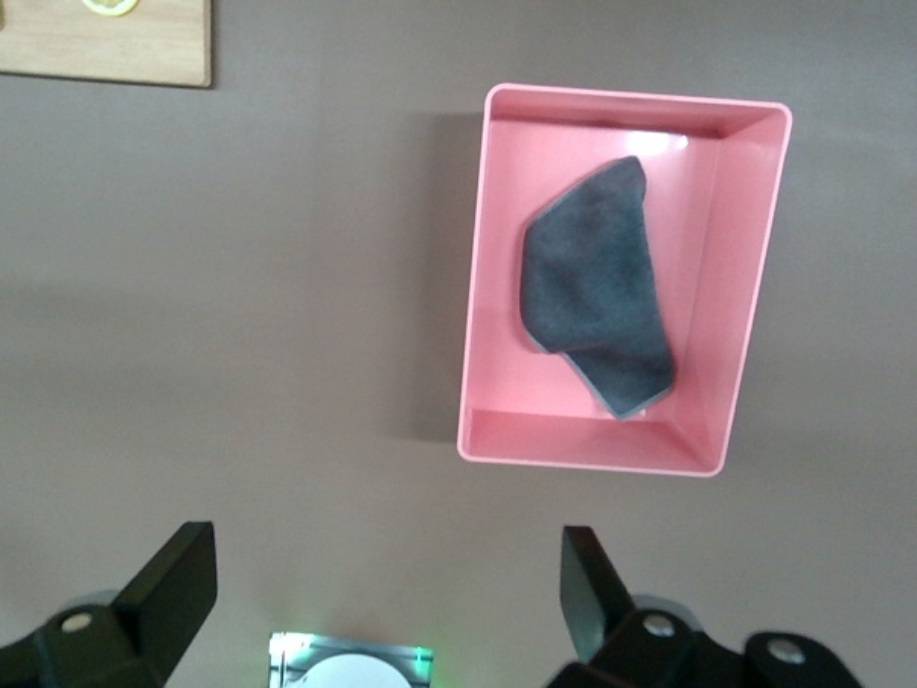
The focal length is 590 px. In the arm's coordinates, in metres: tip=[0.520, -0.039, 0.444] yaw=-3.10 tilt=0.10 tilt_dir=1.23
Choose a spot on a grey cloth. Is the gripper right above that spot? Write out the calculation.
Grey cloth: at (590, 311)
Where the gripper would land: (435, 292)
Error right in the image ≈ 0.151 m
Error up in the image ≈ -0.015 m
Image right, in the arm's axes = (cos(yaw), sin(yaw)) = (cos(-3.10), sin(-3.10)) = (-0.999, -0.042)
Image up, in the arm's axes = (-sin(yaw), cos(yaw)) = (0.042, -0.999)
Move = error right * image right + error up * image up = 0.151 * (-0.999, -0.042) + (-0.015) * (0.042, -0.999) = (-0.151, 0.009) m
Target = tip + move = (0.520, -0.039) + (-0.151, 0.009) = (0.369, -0.030) m
Length of the move = sqrt((-0.151)^2 + 0.009^2) = 0.151 m
Lined up (within 0.02 m)? 0.151 >= 0.02, so no
